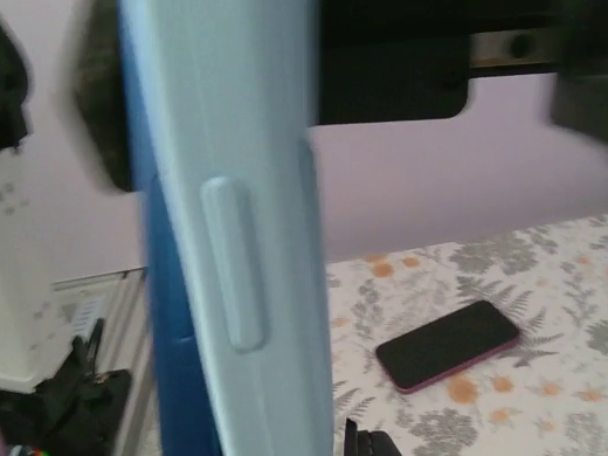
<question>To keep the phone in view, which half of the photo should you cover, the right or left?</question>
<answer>left</answer>
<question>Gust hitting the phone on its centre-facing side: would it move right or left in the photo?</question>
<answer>right</answer>
